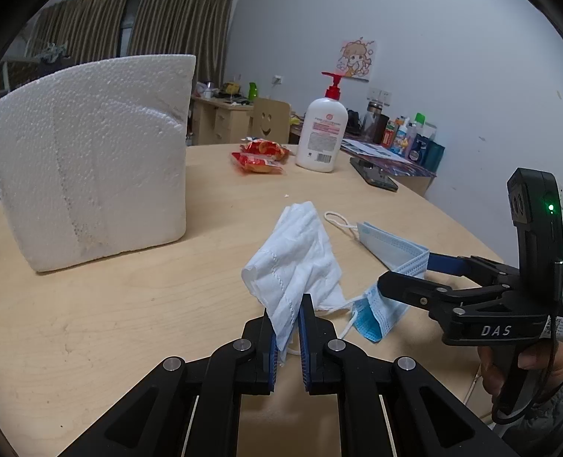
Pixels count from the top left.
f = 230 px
depth of the spot at pixel (120, 222): 15.1 centimeters.
closer one (the spot at pixel (105, 173), the spot at pixel (325, 372)): The spot at pixel (325, 372).
camera range to the spot at pixel (318, 251): 15.6 centimeters.
